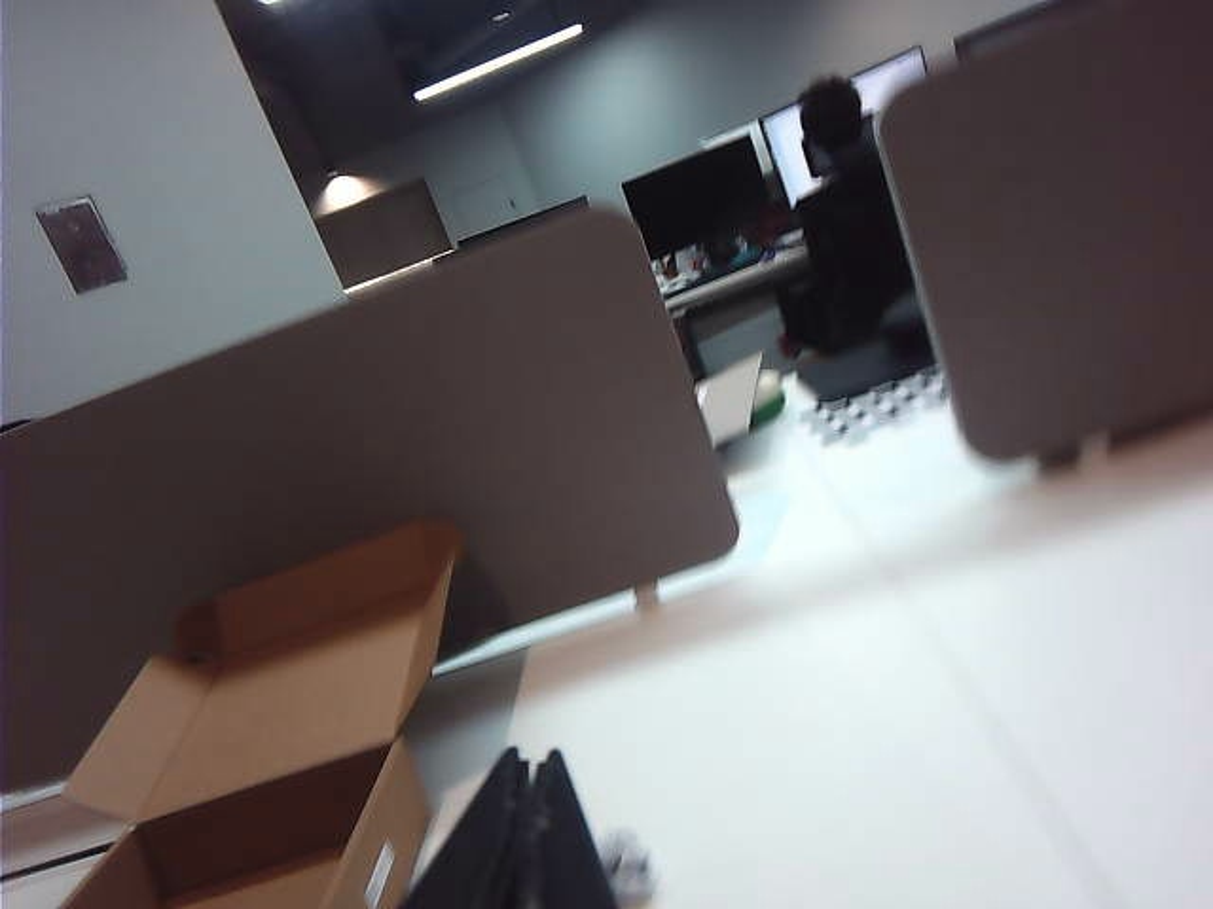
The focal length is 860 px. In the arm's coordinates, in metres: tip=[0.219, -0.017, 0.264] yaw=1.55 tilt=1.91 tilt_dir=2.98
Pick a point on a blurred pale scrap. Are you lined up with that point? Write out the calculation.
Blurred pale scrap: at (630, 872)
Going straight down, the gripper lands: below the picture
Error right in the picture: about -0.075 m
Error up in the picture: about 0.317 m
Picture right, in the arm's axes = (cos(yaw), sin(yaw)) = (cos(1.55), sin(1.55)) = (0.021, 1.000)
Picture up, in the arm's axes = (-sin(yaw), cos(yaw)) = (-1.000, 0.021)
Move = error right * picture right + error up * picture up = -0.075 * (0.021, 1.000) + 0.317 * (-1.000, 0.021) = (-0.319, -0.068) m
Goal = tip + move = (0.219, -0.017) + (-0.319, -0.068) = (-0.100, -0.085) m
Distance to move = sqrt((-0.319)^2 + (-0.068)^2) = 0.326 m
Lined up (within 0.02 m)? 0.326 >= 0.02, so no
